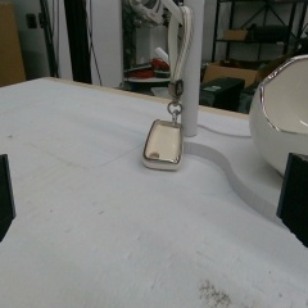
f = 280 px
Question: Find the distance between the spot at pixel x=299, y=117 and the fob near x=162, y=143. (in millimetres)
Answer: about 135 millimetres

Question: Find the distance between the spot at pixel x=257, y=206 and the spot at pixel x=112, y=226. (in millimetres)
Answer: about 121 millimetres

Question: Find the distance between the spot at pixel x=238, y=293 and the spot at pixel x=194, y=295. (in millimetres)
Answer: about 25 millimetres

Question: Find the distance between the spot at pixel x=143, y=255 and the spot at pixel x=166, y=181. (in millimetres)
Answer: about 95 millimetres

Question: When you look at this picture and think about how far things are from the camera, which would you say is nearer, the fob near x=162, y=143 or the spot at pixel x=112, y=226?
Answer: the spot at pixel x=112, y=226

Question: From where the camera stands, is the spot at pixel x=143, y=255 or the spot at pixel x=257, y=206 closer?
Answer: the spot at pixel x=143, y=255

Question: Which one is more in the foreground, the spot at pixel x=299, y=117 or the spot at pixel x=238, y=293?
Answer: the spot at pixel x=238, y=293

